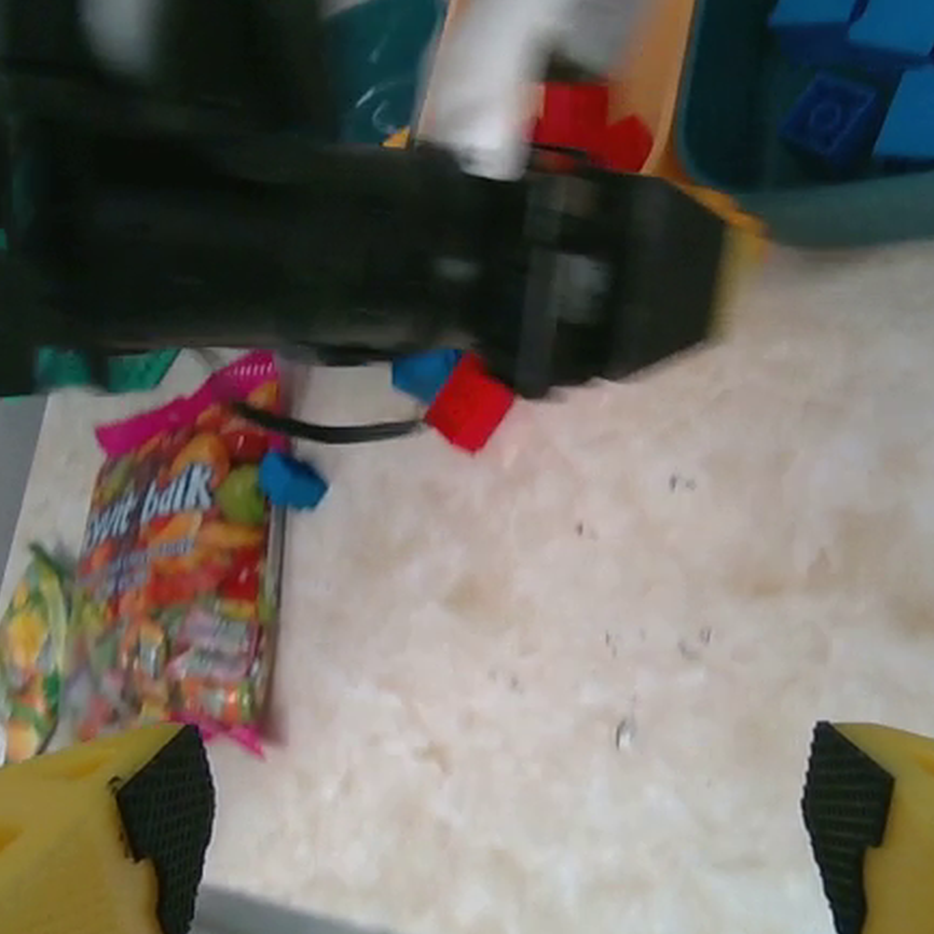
**Which way does the small blue plastic brick located at column 294, row 482 slide in the picture if it's pulled toward the small red plastic brick located at column 469, row 410, right or left? Return JSON.**
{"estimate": "right"}

**Suppose the small blue plastic brick located at column 294, row 482 is pushed on its right side, camera view. Does it slide toward the small red plastic brick located at column 469, row 410? Return JSON.**
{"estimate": "no"}

